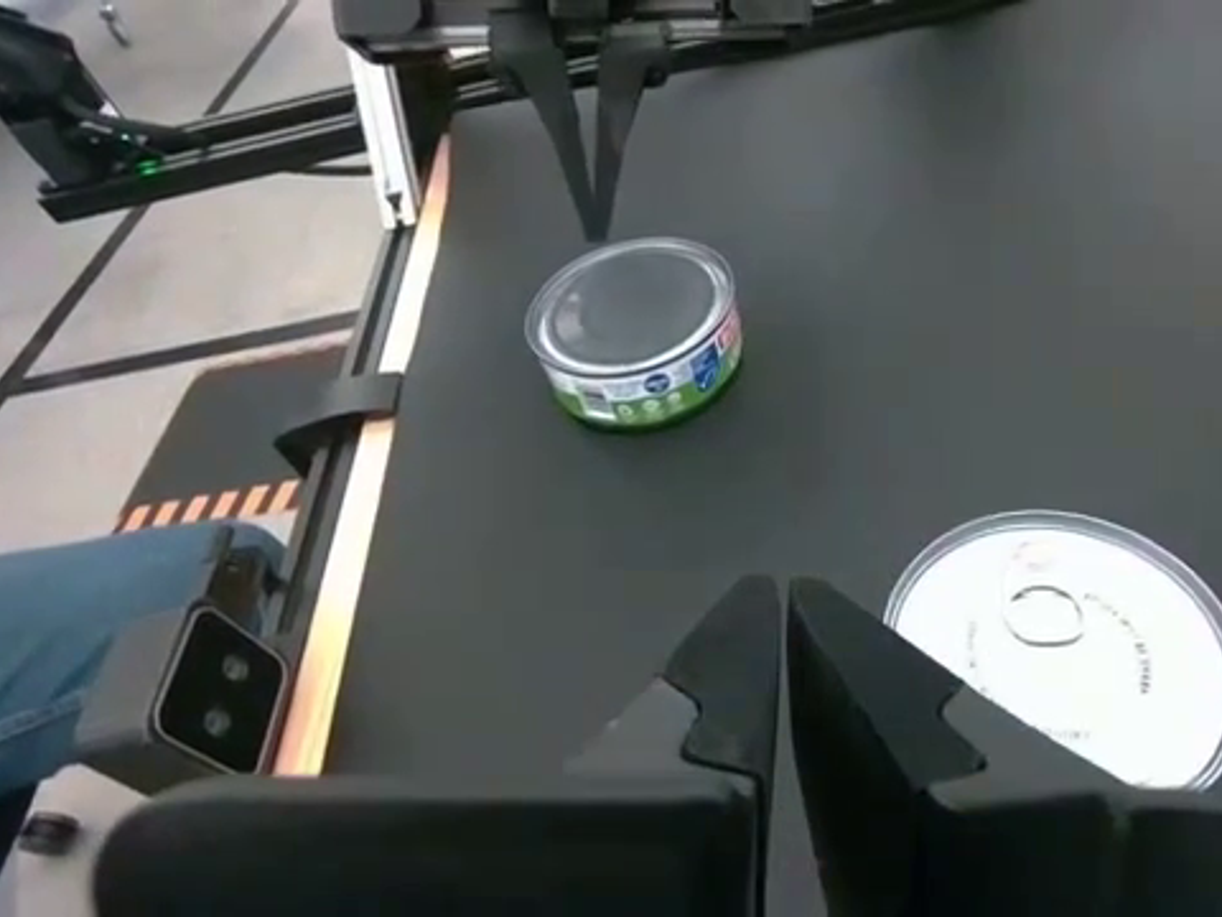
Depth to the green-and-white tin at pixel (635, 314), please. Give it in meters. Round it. 0.33
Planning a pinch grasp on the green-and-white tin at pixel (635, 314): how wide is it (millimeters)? 80
